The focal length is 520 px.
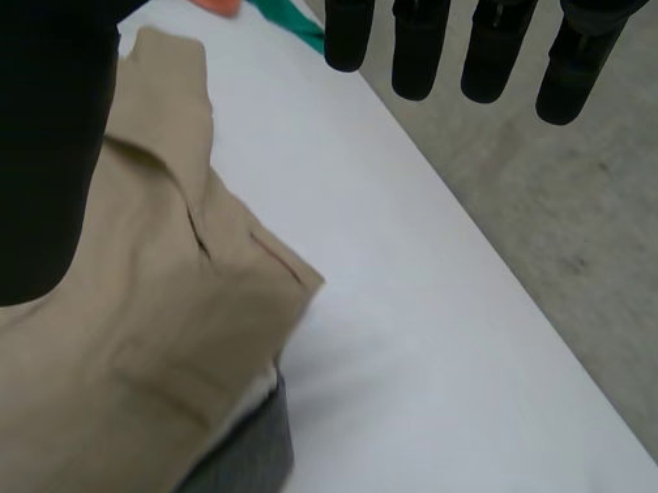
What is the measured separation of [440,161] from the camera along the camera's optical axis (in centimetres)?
74.5

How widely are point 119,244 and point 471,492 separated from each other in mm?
298

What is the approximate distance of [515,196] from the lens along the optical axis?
67.6 centimetres

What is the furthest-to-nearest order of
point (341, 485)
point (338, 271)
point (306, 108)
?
1. point (306, 108)
2. point (338, 271)
3. point (341, 485)

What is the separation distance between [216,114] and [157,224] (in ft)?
0.613

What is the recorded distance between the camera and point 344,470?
318 mm

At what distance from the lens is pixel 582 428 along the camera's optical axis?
52.4cm

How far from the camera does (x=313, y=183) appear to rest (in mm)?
503

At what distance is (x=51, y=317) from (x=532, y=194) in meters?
0.577

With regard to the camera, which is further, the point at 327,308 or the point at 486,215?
the point at 486,215

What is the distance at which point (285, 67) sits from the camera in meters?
0.644

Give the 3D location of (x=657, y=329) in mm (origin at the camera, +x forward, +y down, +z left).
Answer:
(574, 94, -371)

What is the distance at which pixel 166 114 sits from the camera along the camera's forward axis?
0.373 metres

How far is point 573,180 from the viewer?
624 mm

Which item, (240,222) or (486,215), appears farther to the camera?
(486,215)

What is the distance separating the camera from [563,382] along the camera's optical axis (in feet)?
1.845

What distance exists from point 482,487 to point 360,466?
4.50 inches

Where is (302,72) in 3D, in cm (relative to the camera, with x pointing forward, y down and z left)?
(66.9, -22.5, 3.4)

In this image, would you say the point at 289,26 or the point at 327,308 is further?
the point at 289,26

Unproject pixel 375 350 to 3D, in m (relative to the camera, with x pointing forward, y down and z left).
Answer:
(0.405, 0.082, -0.037)

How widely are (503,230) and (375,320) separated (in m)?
0.335

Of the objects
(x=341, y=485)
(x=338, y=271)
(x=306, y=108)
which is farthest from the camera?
(x=306, y=108)

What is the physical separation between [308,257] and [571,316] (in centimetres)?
39.0
